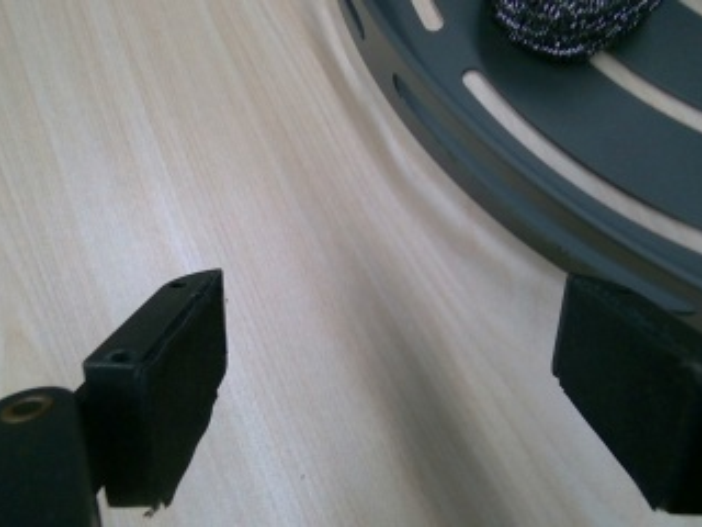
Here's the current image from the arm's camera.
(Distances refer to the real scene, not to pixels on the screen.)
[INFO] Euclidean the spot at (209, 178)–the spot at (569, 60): 139 mm
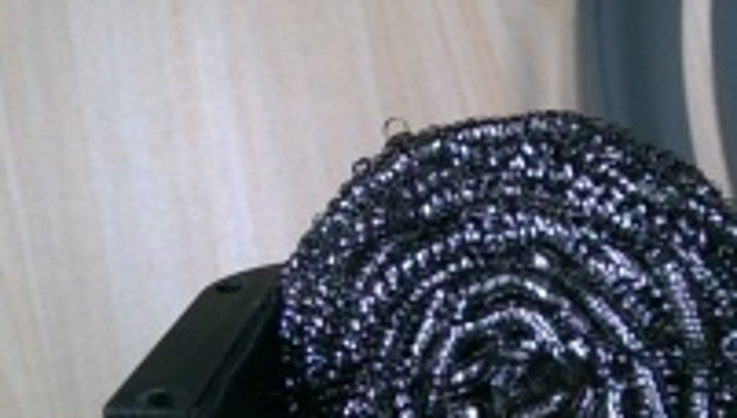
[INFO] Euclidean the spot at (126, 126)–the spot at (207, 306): 151 mm
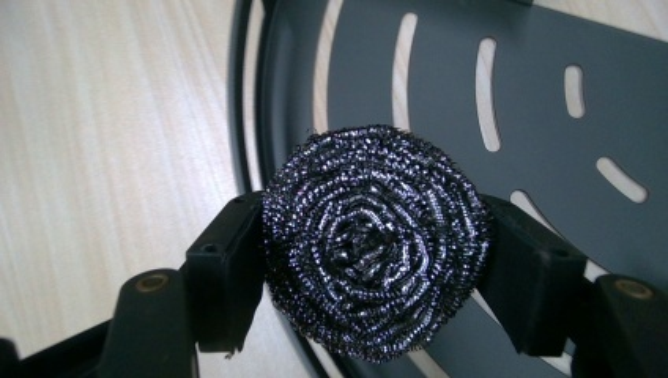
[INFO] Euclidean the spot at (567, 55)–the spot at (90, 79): 253 mm
